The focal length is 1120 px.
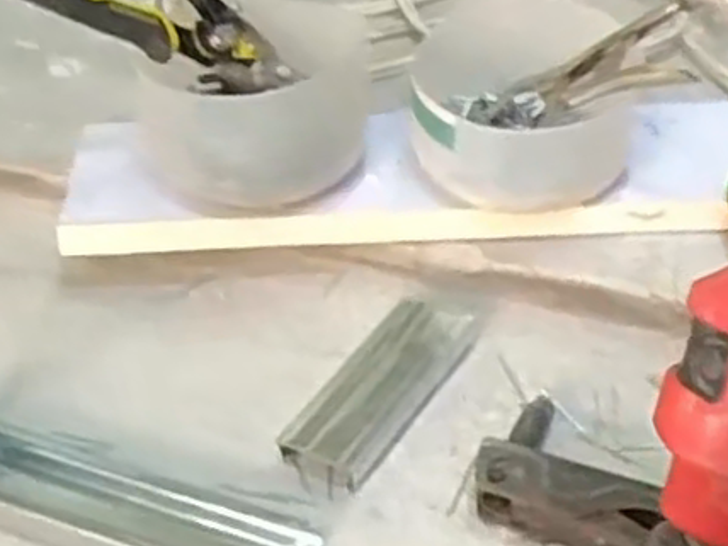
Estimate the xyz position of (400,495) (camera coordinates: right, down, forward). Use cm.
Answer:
(2.0, 12.1, 61.5)

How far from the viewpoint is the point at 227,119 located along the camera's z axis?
643mm

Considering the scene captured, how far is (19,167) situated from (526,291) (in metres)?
0.36

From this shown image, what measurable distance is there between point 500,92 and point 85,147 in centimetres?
28.5

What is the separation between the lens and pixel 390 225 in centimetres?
71.3

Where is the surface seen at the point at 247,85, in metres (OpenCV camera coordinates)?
(-0.075, -0.121, 0.726)

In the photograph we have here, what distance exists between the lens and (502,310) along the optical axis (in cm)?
69.1

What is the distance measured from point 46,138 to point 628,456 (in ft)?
1.51

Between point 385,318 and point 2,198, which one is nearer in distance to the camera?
point 385,318

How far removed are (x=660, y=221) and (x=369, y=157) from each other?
196 mm

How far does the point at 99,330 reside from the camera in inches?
27.82

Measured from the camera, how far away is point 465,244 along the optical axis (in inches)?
28.22

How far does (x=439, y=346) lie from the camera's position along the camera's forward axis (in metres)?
0.67

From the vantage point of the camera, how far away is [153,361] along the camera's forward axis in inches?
27.22

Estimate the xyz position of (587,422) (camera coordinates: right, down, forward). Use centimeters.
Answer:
(13.3, 8.9, 66.4)

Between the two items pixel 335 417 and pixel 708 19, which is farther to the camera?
pixel 708 19

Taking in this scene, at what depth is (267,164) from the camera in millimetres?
670

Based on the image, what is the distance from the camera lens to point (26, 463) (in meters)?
0.63

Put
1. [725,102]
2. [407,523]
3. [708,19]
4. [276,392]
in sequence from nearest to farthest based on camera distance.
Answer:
[407,523]
[276,392]
[725,102]
[708,19]

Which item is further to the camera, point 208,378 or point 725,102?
point 725,102

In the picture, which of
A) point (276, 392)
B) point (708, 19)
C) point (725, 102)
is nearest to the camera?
point (276, 392)

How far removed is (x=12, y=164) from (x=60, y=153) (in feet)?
0.11

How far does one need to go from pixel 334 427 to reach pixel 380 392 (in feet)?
0.12
